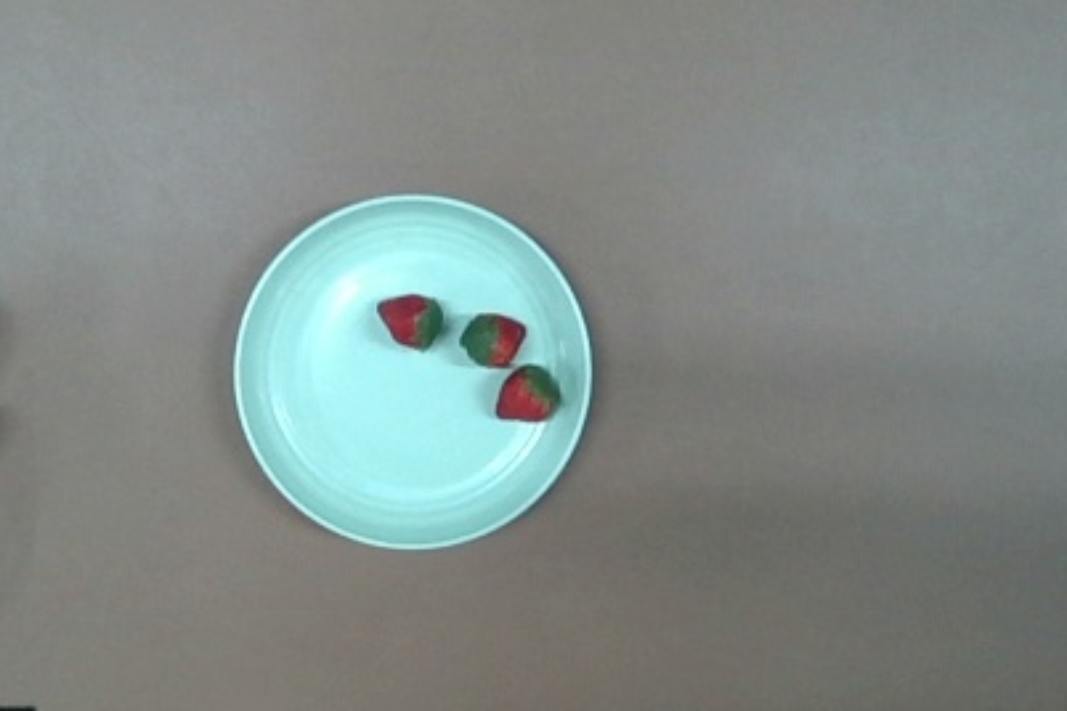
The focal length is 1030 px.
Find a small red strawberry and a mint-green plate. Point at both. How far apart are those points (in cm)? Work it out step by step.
Small red strawberry: pixel (410, 317), depth ≈ 56.2 cm
Mint-green plate: pixel (386, 441), depth ≈ 59.7 cm
Difference across the image ≈ 7.1 cm
Depth difference = 59.7 − 56.2 = 3.5 cm
Distance = √(difference across the image² + depth difference²) = √(7.1² + 3.5²) = 7.9 cm
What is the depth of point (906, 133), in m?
0.58
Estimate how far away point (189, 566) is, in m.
0.61
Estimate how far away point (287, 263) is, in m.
0.57
